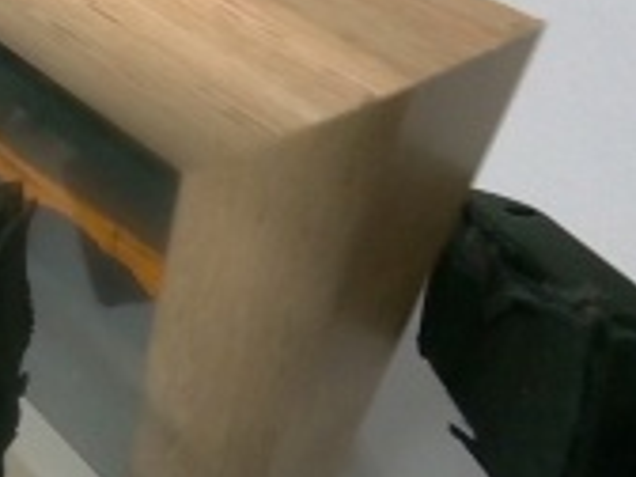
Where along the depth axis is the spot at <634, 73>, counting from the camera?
Depth: 0.233 m.

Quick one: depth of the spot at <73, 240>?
The camera is 0.092 m from the spot at <73, 240>.

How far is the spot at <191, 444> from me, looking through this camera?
Approximately 0.077 m.

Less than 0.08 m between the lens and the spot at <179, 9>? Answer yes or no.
yes

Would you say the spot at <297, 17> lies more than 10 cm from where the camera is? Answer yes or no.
no

